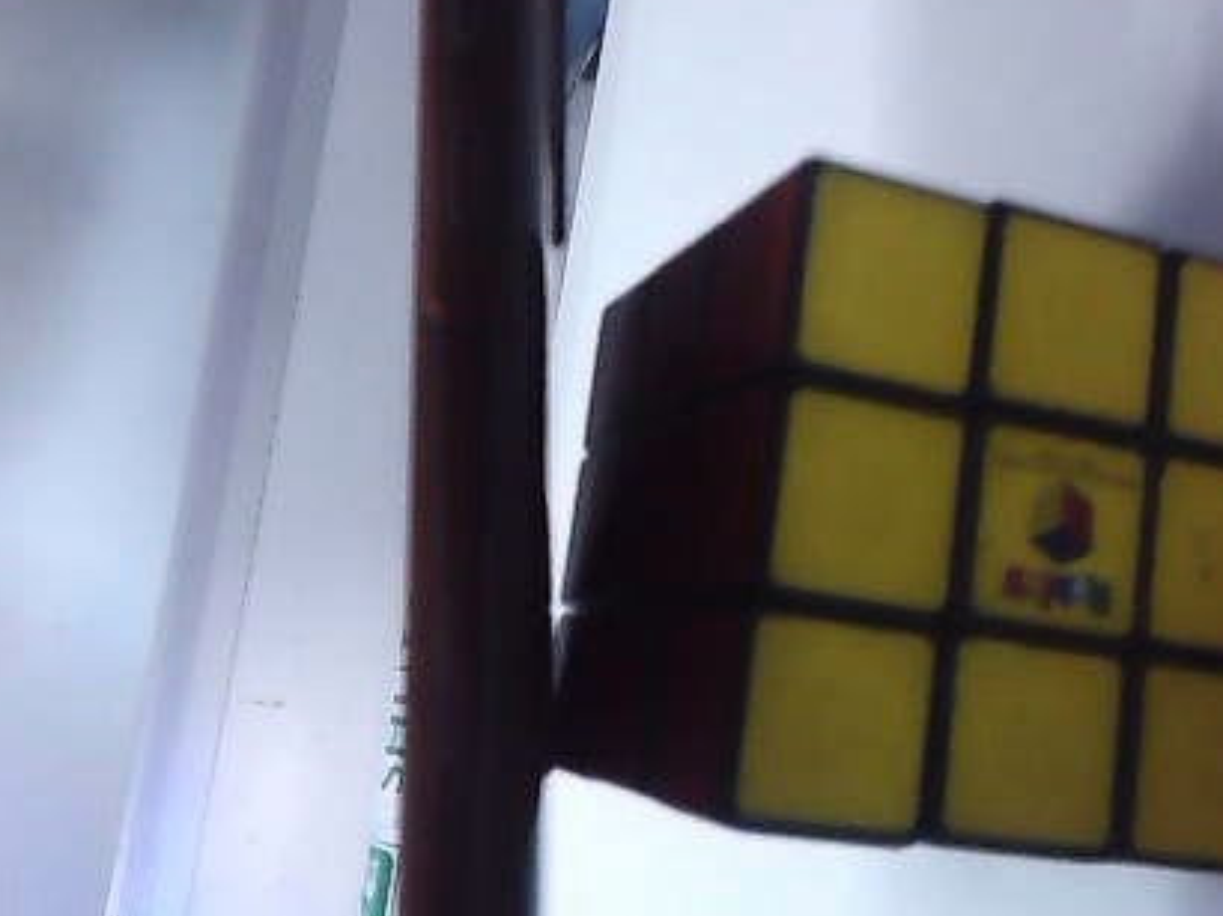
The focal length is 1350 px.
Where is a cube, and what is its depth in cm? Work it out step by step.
Location: (944, 493)
Endpoints: (916, 839), (968, 199)
Span in pixels = sqrt((968 - 916)**2 + (839 - 199)**2) = 642 px
Physical span ~ 5.6 cm
Distance = focal length * physical span / span in pixels = 1350 * 5.6 / 642 = 11.8 cm
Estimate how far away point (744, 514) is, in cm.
11.6
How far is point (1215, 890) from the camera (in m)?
0.139
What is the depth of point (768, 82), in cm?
29.8
